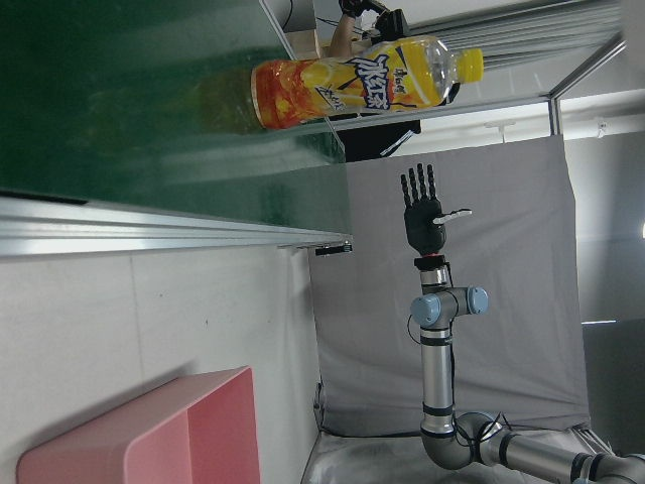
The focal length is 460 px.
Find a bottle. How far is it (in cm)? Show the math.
Location: (404, 75)
Opposite edges: (363, 52), (372, 111)
Apparent span = √((372 - 363)² + (111 - 52)²) = 60 px
Actual span ≈ 5.4 cm
Distance from the camera = focal length · actual span / apparent span = 460 · 5.4 / 60 = 41.4 cm
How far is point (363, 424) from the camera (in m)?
1.672
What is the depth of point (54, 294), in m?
0.440
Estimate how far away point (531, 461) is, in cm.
113.9
